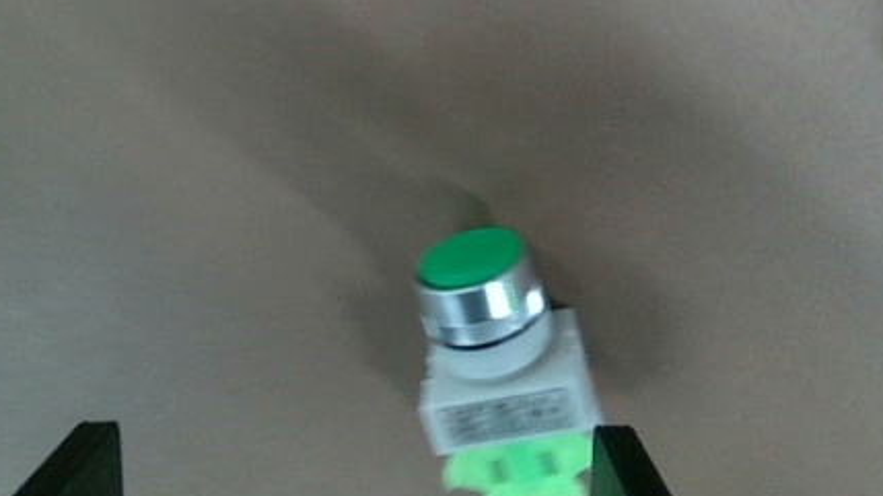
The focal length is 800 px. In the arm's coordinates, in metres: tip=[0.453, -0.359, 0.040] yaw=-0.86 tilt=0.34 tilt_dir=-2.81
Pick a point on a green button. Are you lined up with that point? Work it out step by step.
Green button: pixel (490, 367)
Where the gripper would land: (393, 308)
Offset right in the picture ~ 0.026 m
Offset up in the picture ~ 0.001 m
Picture right, in the arm's axes = (cos(yaw), sin(yaw)) = (cos(-0.86), sin(-0.86)) = (0.652, -0.758)
Picture up, in the arm's axes = (-sin(yaw), cos(yaw)) = (0.758, 0.652)
Move = offset right * picture right + offset up * picture up = 0.026 * (0.652, -0.758) + 0.001 * (0.758, 0.652) = (0.018, -0.019) m
Goal = tip + move = (0.453, -0.359) + (0.018, -0.019) = (0.471, -0.378) m
Distance to move = sqrt(0.018**2 + (-0.019)**2) = 0.026 m
Lined up (within 0.02 m)? 0.026 >= 0.02, so no
